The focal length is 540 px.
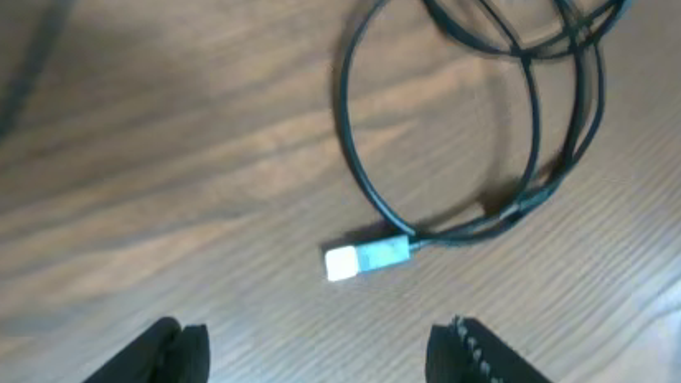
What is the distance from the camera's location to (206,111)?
0.778 feet

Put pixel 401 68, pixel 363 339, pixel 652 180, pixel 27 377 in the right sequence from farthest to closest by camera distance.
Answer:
1. pixel 652 180
2. pixel 401 68
3. pixel 363 339
4. pixel 27 377

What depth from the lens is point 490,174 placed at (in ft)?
0.974

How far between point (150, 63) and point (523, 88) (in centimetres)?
21.2

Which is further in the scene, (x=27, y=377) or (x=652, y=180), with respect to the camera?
(x=652, y=180)

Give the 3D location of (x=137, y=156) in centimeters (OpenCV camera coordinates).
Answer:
(-8.6, -1.5, 22.2)

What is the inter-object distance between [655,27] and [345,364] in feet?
1.070

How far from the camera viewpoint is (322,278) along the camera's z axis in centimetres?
24.6

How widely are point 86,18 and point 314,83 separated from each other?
10.6 centimetres

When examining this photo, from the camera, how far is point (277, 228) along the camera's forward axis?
0.242 m

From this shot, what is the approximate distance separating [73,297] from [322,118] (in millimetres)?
134

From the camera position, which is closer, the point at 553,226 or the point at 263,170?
the point at 263,170

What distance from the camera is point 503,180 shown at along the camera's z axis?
0.300 metres

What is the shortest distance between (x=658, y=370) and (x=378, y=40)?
9.81 inches

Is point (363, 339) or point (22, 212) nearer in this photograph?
point (22, 212)

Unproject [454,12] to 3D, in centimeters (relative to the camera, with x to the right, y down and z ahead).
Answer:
(6.6, -10.4, 30.8)

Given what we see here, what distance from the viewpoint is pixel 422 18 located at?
0.976 ft

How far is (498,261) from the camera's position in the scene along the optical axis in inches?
11.37

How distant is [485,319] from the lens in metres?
0.279

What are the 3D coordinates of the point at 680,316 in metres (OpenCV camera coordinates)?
(0.207, 0.076, 0.338)

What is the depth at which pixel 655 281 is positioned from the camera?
13.15 inches

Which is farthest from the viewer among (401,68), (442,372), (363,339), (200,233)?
(401,68)
